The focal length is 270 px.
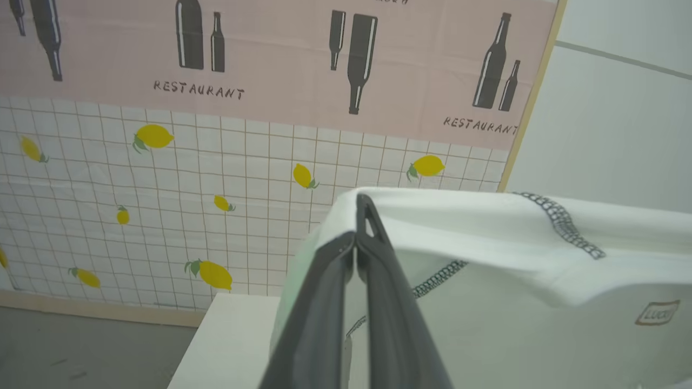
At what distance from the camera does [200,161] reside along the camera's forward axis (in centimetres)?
56.1

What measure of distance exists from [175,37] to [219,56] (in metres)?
0.081

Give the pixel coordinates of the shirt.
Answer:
[487,232]

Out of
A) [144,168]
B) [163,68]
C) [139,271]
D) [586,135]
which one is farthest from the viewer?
[586,135]

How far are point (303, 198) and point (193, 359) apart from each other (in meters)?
0.397

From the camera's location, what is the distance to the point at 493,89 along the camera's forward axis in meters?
0.536

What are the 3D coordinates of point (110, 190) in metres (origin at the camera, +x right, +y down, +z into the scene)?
(-0.512, 0.012, 0.575)

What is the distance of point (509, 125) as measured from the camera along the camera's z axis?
563 millimetres

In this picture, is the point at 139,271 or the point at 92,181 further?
the point at 139,271

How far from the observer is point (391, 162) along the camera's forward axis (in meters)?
0.581

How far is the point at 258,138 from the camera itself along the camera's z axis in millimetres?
550

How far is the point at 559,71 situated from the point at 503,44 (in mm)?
333

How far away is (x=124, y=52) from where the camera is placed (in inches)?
18.80

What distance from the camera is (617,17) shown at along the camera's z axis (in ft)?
2.141

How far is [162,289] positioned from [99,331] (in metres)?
0.230

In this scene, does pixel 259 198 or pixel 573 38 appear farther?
pixel 573 38

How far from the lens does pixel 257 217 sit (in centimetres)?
61.6

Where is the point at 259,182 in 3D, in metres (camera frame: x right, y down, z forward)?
(-0.183, -0.005, 0.585)
